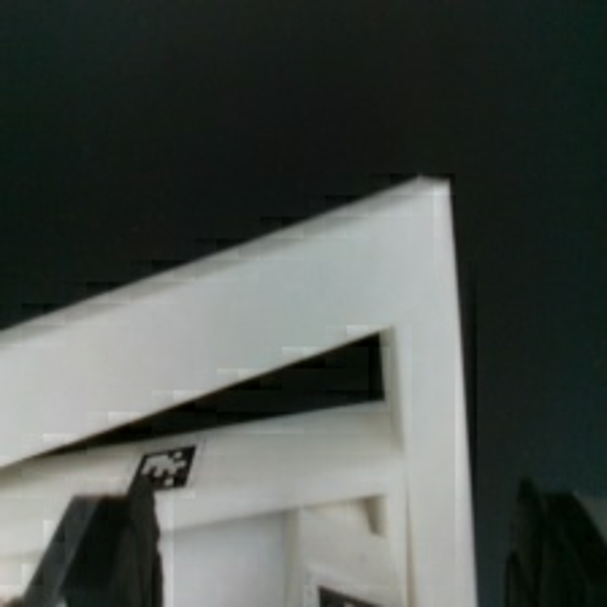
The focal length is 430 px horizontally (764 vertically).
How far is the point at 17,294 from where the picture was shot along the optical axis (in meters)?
0.155

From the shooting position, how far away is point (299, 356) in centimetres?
13.5

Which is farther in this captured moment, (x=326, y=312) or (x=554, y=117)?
(x=554, y=117)

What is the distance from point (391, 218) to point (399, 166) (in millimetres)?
29

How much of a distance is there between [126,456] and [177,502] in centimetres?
1.9

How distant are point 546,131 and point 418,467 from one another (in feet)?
0.278

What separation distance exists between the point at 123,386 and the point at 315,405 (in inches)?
2.68

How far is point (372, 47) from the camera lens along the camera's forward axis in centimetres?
15.1

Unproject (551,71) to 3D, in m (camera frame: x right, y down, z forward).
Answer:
(0.088, -0.046, 0.155)

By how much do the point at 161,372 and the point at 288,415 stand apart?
0.164 feet

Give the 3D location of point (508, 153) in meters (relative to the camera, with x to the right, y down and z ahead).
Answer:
(0.073, -0.030, 0.158)

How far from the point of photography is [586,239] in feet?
0.535

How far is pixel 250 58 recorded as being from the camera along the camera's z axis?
14.9cm

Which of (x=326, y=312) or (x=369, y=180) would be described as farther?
(x=369, y=180)

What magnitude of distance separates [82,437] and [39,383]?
0.051 ft

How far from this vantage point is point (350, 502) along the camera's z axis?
0.140 metres

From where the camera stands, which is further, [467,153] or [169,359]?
[467,153]

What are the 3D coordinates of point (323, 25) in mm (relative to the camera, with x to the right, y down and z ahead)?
(6, -53, 149)

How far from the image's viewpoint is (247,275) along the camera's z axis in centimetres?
13.1

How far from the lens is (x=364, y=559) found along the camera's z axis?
12.6cm

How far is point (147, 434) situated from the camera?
0.159 m
